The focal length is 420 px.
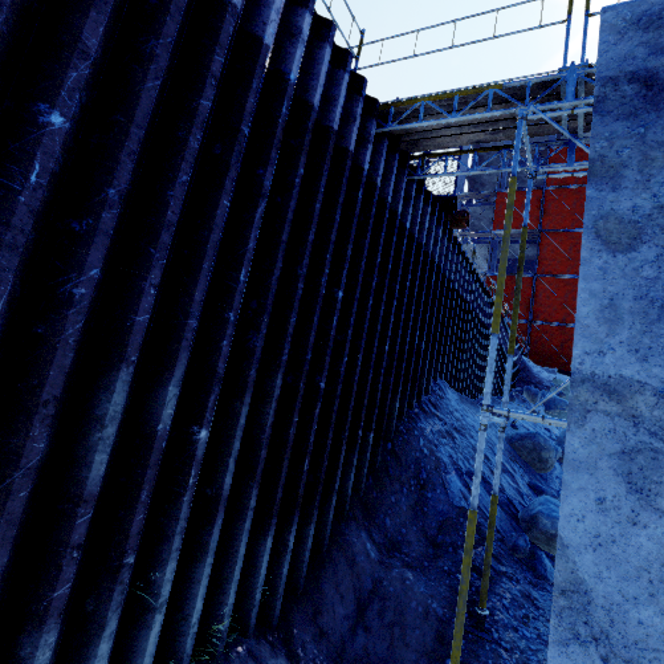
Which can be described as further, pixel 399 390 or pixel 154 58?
pixel 399 390

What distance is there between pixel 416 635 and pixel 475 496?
2.44 m

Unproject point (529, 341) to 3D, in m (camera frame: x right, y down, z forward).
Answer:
(16.76, 0.69, 35.73)

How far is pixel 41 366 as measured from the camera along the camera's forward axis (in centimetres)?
291

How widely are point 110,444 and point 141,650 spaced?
6.40 feet

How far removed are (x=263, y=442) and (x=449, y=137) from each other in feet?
19.1

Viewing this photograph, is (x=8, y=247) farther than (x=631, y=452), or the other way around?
(x=8, y=247)

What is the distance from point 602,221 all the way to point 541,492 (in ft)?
34.9

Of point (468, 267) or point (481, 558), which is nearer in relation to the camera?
point (481, 558)

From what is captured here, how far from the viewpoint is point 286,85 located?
4.64 metres

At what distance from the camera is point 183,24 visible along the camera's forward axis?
3509 mm

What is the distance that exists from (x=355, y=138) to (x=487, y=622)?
6933 millimetres

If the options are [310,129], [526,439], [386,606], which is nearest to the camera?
[310,129]

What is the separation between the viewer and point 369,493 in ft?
24.8

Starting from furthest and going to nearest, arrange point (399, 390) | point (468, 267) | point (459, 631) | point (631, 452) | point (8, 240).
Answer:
point (468, 267) → point (399, 390) → point (459, 631) → point (8, 240) → point (631, 452)

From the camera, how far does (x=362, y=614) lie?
19.9ft

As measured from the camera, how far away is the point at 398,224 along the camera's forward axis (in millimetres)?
7690

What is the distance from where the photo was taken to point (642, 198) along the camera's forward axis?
3.86 feet

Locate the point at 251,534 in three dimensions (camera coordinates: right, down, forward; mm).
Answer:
(-948, 2373, 5208)

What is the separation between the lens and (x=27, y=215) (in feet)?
8.76

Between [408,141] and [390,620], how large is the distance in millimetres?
7505

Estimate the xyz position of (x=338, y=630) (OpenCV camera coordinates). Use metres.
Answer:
(0.09, 3.88, 5.84)

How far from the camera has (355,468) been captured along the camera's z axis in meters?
7.43
